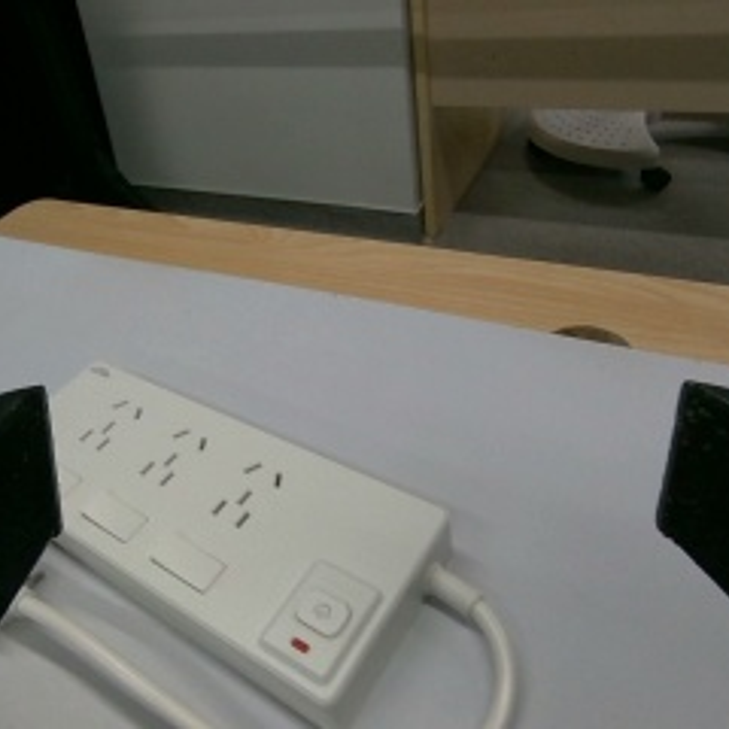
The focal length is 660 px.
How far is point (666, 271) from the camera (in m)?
1.314
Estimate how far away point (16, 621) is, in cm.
27.5
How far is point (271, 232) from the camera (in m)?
0.534
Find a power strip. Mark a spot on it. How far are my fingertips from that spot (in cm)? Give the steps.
Where the fingertips would meet: pixel (351, 402), depth ≈ 11.2 cm
Power strip: pixel (271, 551), depth ≈ 25.1 cm
Forward = object depth - fingertip depth = 25.1 - 11.2 = 13.9 cm
Right of the fingertips ≈ -1.9 cm
Down from the fingertips ≈ 6.5 cm
Straight-line distance = √(forward² + right² + down²) = √(13.9² + (-1.9)² + 6.5²) = 15.5 cm
